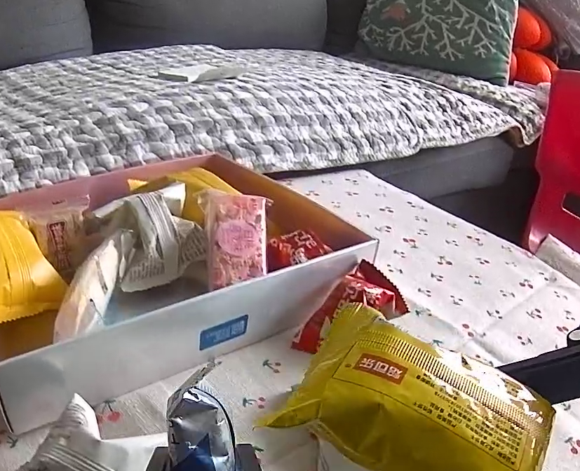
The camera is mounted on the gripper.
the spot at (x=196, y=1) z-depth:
98.0 cm
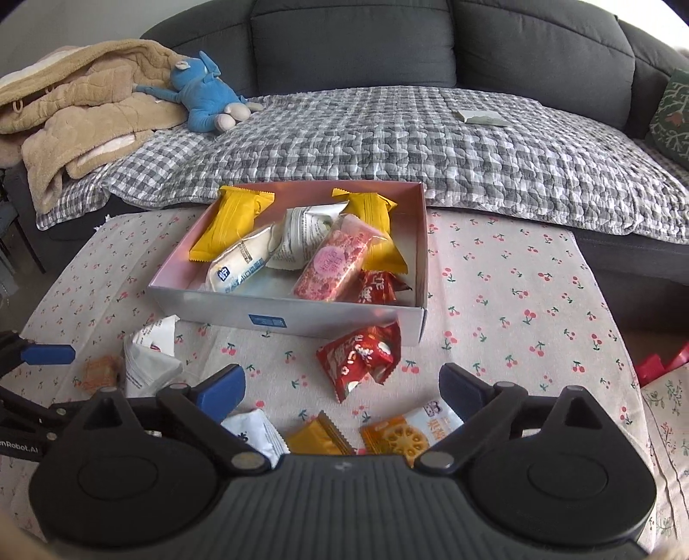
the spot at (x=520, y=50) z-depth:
55.8 cm
